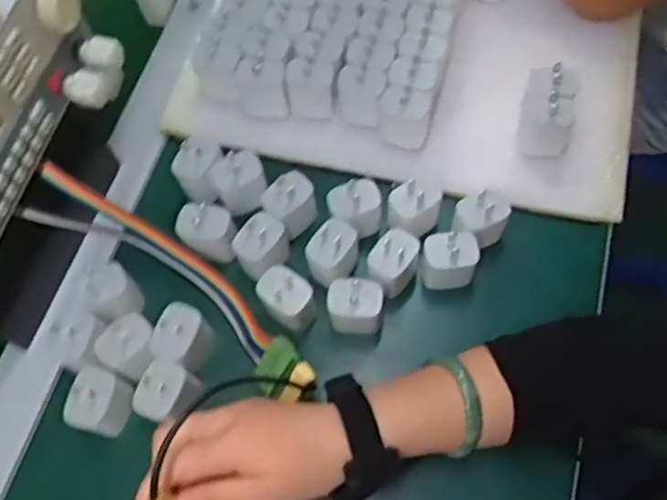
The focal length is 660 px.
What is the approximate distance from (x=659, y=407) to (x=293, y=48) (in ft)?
1.330

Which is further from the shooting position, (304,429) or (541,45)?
(541,45)

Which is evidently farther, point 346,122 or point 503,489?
point 346,122

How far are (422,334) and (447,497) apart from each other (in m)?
0.124

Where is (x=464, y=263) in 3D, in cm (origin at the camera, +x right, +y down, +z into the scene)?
(9.9, 1.0, 49.0)

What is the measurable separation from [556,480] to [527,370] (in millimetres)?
82

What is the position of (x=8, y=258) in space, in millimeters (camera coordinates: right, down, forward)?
(-268, 7, 555)

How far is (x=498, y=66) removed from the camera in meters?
0.620

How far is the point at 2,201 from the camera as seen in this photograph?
17.18 inches

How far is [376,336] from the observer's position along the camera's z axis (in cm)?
52.0

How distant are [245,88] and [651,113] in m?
0.523

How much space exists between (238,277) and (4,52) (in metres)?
0.234

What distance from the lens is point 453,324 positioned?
1.746 feet

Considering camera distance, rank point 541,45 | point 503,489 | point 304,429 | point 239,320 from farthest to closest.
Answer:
point 541,45 → point 239,320 → point 503,489 → point 304,429

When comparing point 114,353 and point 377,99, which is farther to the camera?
point 377,99

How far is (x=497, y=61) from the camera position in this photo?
620 millimetres

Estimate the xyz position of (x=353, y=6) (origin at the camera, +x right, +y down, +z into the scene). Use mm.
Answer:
(18, -214, 576)

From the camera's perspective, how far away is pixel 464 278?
0.523 m

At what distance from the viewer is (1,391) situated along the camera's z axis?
0.519m

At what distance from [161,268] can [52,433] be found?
0.486ft

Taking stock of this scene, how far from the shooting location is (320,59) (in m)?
0.555

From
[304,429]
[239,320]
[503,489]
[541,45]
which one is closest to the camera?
[304,429]

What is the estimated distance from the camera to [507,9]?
23.99 inches
